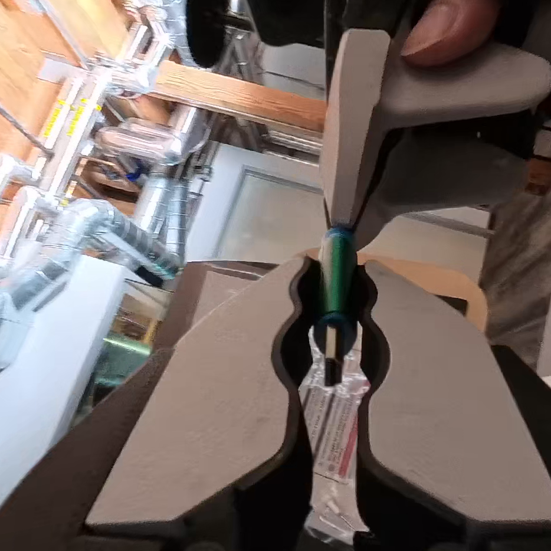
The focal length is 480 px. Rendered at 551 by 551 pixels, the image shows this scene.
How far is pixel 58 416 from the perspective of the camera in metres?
2.83

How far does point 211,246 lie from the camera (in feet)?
14.47

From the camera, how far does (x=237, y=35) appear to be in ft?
12.71

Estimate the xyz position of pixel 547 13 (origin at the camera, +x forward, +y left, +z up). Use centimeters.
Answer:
(14.4, -8.8, 8.3)

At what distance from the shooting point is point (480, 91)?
0.12 m

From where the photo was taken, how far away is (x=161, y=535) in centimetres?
6.4

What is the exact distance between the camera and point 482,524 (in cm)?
5.9

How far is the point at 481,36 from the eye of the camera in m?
0.13

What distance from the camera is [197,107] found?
11.174 feet

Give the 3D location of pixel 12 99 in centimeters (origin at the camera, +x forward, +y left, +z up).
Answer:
(333.3, 159.9, 109.4)

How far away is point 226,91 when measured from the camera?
3.29 meters
